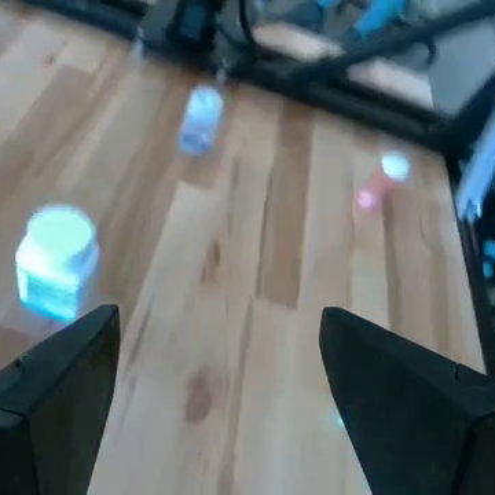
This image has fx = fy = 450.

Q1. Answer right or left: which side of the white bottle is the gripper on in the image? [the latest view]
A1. Right.

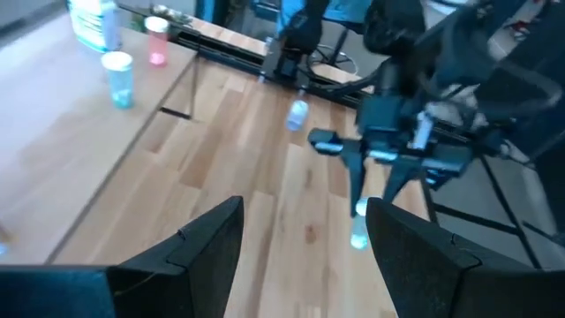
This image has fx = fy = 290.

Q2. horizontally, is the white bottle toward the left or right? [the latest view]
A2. Left.

